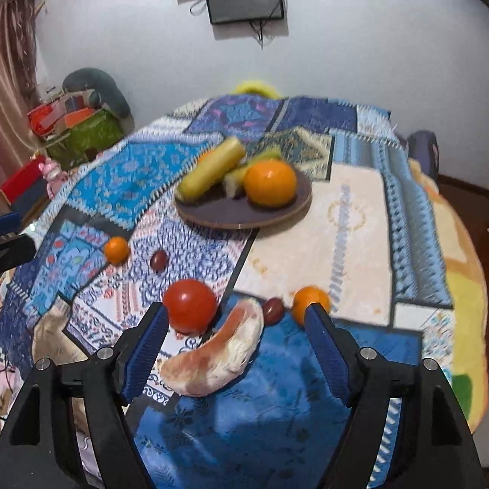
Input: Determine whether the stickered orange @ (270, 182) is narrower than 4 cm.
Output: No.
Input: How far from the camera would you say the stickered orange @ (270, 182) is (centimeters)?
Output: Its depth is about 26.9 cm.
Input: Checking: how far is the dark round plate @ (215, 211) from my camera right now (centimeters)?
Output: I'd say 31.0 cm.
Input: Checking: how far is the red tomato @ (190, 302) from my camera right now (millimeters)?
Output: Estimated at 189 mm.
